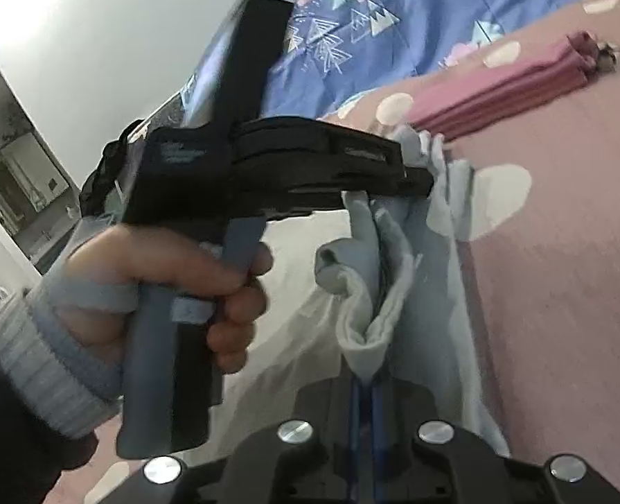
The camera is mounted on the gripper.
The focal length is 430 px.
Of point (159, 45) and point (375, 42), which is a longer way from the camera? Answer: point (159, 45)
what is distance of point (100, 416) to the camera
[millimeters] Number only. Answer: 183
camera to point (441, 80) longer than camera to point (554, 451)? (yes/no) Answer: yes
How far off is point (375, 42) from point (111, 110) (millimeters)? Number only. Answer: 1257
